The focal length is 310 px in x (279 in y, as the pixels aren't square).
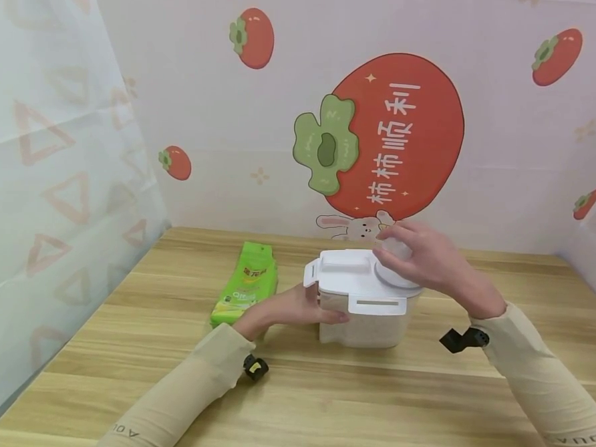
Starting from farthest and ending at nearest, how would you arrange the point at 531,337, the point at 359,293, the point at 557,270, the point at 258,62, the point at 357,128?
the point at 557,270, the point at 357,128, the point at 258,62, the point at 359,293, the point at 531,337

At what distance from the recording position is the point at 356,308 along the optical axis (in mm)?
429

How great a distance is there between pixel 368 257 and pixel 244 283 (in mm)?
289

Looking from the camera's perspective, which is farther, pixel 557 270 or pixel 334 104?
pixel 557 270

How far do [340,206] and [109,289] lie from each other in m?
0.535

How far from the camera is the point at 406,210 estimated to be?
0.707 meters

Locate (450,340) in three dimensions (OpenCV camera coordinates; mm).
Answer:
(201, 171, 398)

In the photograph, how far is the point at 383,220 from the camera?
28.87 inches

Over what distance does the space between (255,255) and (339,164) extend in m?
0.295

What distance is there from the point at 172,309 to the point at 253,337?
0.764ft

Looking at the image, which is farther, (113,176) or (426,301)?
(113,176)

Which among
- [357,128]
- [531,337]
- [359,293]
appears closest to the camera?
[531,337]

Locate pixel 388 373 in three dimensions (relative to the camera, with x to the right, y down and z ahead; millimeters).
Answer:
(146, 267, 493)

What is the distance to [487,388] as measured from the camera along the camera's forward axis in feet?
1.505

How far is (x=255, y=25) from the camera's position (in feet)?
1.630

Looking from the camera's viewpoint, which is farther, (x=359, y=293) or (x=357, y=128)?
(x=357, y=128)

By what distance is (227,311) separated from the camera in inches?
22.57

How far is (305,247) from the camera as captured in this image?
2.592ft

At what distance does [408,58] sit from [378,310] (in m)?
0.462

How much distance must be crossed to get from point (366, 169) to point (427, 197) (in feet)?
0.507

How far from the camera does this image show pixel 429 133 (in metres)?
0.579

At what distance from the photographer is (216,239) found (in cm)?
79.0

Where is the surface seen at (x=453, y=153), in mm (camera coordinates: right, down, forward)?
(309, -155, 591)
